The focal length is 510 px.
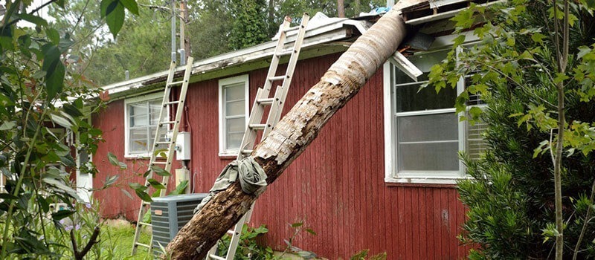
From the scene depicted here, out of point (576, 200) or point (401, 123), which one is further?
point (401, 123)

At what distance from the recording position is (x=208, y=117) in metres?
8.53

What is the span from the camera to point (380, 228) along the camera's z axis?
19.4 feet

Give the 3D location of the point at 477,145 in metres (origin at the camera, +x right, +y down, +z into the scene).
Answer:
(1.81, 0.16, 5.17)

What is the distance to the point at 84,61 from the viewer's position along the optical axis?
5.20 feet

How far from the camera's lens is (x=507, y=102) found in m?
3.64

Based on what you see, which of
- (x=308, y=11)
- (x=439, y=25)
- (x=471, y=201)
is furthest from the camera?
(x=308, y=11)

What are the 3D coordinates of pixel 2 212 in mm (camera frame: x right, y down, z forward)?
(-606, 169, 1052)

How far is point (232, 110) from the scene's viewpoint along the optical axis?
813 cm

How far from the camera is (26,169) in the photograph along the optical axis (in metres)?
1.13

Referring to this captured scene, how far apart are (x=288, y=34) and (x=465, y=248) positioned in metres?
3.18

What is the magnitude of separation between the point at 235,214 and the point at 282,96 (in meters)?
1.62

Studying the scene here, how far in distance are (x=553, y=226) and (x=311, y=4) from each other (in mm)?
22906

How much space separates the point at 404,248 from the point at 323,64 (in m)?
2.50

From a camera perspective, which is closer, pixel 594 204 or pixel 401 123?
pixel 594 204

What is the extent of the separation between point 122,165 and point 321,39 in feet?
14.7

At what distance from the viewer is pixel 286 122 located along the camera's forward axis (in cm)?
432

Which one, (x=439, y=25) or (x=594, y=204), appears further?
(x=439, y=25)

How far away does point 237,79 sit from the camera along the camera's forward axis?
792 cm

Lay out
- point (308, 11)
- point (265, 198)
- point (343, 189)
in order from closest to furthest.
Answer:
1. point (343, 189)
2. point (265, 198)
3. point (308, 11)

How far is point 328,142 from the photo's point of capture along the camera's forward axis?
21.6 feet

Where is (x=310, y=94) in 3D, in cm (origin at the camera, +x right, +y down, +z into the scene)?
(12, -31, 454)

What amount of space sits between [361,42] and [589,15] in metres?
1.98
